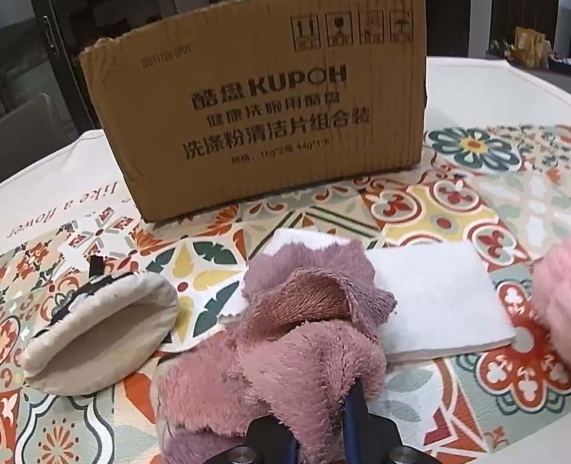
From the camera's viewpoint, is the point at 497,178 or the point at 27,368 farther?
the point at 497,178

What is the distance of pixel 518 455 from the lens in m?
0.111

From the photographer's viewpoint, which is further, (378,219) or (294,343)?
(378,219)

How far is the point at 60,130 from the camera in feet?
1.907

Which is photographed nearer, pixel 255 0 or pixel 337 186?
pixel 255 0

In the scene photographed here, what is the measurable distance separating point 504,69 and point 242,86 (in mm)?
594

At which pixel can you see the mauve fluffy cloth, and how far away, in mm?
[292, 334], 119 mm

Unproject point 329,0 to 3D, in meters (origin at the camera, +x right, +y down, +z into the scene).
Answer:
(0.023, -0.149, 0.190)

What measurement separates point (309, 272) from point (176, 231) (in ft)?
0.567

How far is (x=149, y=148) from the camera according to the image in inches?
9.32

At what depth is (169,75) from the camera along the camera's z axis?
207mm

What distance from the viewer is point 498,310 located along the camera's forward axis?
6.60 inches

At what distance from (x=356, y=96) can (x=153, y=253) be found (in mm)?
187

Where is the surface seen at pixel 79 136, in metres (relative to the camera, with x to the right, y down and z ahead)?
(-0.959, -0.486, 1.412)

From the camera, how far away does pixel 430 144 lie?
321mm

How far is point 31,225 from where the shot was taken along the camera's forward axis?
14.09 inches

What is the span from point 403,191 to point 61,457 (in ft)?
0.988

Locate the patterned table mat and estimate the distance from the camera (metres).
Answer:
[527,196], 0.245 metres

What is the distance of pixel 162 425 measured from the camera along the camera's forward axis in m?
0.150
